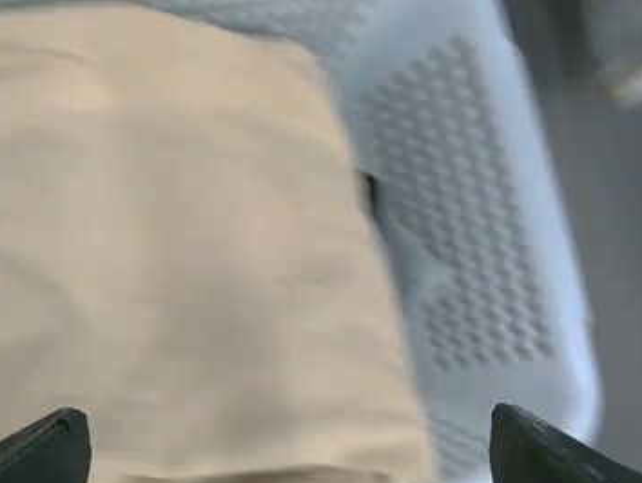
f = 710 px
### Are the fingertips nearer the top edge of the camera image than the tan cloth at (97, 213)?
No.

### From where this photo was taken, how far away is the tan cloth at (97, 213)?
Estimated at 27 centimetres.

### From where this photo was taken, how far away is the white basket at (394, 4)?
Estimated at 35 centimetres.

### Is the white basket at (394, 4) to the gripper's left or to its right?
Going by the photo, right.

